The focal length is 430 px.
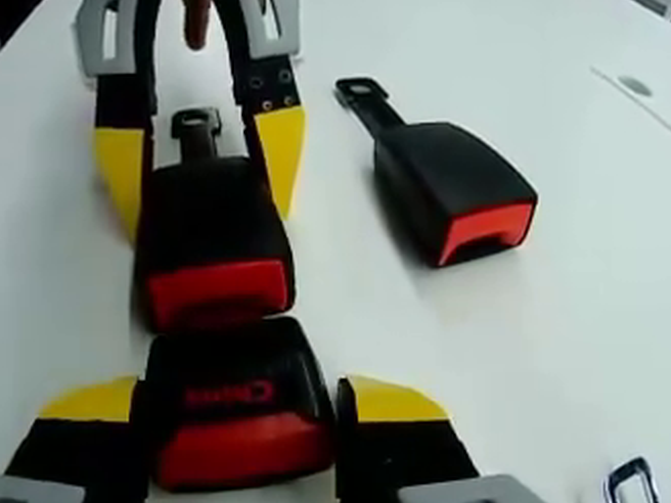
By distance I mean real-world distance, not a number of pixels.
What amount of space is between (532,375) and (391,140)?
0.381 ft

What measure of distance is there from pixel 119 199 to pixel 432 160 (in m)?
0.129

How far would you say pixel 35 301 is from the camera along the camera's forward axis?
14.0cm

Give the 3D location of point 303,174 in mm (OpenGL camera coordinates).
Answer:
(-15, 37, -206)

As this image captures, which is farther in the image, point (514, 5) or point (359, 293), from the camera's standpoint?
point (514, 5)

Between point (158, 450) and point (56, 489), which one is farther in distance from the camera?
point (158, 450)

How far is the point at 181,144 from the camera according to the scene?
21.0 centimetres

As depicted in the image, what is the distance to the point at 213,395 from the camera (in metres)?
0.104

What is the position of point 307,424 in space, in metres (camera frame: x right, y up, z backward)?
(-0.005, -0.044, -0.103)

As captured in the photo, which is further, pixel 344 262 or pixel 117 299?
pixel 344 262

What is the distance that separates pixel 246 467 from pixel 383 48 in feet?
1.061

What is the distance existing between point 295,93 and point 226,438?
13.3cm

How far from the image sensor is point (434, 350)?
0.480 ft

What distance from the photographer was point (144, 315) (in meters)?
0.144

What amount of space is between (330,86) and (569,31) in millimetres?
377

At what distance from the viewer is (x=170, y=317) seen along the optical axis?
0.126 metres

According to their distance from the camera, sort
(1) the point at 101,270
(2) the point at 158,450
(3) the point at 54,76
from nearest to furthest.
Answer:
(2) the point at 158,450, (1) the point at 101,270, (3) the point at 54,76

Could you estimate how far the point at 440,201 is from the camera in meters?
0.159

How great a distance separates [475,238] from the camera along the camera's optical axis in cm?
16.5

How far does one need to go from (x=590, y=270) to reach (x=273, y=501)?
0.160 m

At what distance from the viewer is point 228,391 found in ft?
0.345

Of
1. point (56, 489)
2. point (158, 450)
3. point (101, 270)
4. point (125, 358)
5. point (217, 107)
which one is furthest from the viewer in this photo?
point (217, 107)

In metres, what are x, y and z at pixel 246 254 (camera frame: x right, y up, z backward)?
(-0.027, -0.001, -0.129)
